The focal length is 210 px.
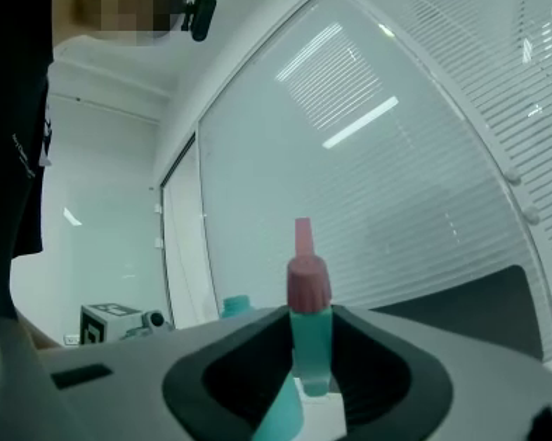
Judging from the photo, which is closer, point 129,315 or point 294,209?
point 129,315

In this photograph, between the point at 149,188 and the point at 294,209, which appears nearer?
the point at 294,209

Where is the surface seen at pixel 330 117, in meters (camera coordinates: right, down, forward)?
(0.180, -0.351, 0.652)

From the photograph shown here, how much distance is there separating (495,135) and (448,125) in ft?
0.386

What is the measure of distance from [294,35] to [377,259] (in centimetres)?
104.7

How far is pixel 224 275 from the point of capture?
105.4 centimetres

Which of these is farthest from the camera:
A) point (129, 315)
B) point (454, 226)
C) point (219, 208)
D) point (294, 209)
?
point (219, 208)

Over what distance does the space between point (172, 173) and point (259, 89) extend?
1.126 m

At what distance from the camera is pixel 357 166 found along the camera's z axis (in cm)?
57.8

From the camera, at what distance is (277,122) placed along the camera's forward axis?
834 mm

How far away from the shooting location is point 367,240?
21.67 inches

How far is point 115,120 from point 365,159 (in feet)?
7.671

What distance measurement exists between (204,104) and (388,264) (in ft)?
4.551

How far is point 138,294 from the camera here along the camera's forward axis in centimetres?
158.5

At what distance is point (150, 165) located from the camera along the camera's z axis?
1902mm

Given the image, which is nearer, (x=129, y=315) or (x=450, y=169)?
(x=129, y=315)

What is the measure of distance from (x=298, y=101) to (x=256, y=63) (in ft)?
1.597

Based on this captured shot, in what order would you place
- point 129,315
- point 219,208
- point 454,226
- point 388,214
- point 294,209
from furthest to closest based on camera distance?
point 219,208 → point 294,209 → point 388,214 → point 454,226 → point 129,315

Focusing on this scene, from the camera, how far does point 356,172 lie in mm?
581

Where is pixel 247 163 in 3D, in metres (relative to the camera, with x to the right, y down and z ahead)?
(-0.132, -0.259, 0.955)

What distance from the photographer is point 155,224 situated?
1.831 metres

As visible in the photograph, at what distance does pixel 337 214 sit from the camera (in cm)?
62.0

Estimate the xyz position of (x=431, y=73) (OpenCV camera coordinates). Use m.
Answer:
(0.419, -0.405, 0.408)
